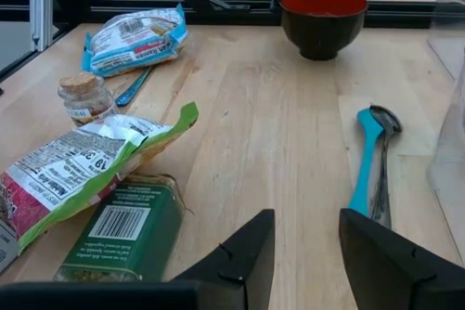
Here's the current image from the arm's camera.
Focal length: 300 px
Query: I need to center on the green-edged snack bag seen at (68, 174). Shift left or right? Reply in plain English.
Result: The green-edged snack bag seen at (68, 174)? left.
Query: left or right to line up w/ the teal-handled utensil seen at (373, 129)? Reply in plain English.
Result: right
Query: depth of the green-edged snack bag seen at (68, 174)
Roughly is fine. Reply in plain English.
Result: 17 centimeters.
Query: What's the distance from my viewpoint to the teal-handled utensil seen at (373, 129)? Roughly is fine. Reply in plain English.
Result: Approximately 29 centimeters.
